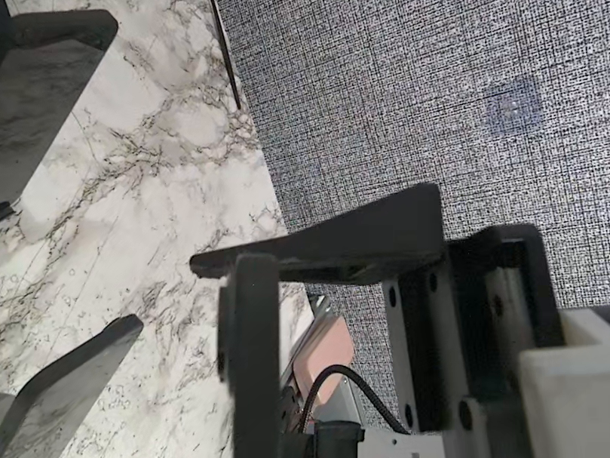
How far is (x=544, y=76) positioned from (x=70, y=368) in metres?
0.660

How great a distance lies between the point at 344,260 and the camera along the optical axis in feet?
0.487

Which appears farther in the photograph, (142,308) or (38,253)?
(142,308)

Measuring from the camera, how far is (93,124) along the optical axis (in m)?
0.448

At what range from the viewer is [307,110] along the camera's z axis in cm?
78.6

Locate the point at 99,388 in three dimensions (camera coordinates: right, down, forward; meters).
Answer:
(-0.109, 0.078, 0.256)

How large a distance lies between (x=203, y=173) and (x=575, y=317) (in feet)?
1.629

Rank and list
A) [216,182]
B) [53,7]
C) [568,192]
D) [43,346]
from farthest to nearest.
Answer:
[568,192]
[216,182]
[53,7]
[43,346]

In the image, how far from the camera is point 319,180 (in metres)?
0.820

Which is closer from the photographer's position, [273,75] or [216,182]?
[216,182]

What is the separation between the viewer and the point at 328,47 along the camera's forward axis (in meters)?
0.741

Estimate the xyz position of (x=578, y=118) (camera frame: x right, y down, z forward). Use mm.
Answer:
(337, -132, 679)

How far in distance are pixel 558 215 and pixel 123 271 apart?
1.888ft

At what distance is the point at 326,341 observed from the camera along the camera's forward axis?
78.1 cm

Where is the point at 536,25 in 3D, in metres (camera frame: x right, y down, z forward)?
(0.279, -0.236, 0.655)

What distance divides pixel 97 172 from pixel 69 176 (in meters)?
0.033

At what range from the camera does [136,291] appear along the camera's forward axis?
0.471m

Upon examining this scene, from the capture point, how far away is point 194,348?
1.771ft

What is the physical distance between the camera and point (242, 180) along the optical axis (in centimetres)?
68.5

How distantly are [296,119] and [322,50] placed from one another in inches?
4.20

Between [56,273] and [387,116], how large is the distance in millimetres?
517

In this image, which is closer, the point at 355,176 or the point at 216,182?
the point at 216,182

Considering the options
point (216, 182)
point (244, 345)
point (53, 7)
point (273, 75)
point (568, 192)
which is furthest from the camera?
point (273, 75)
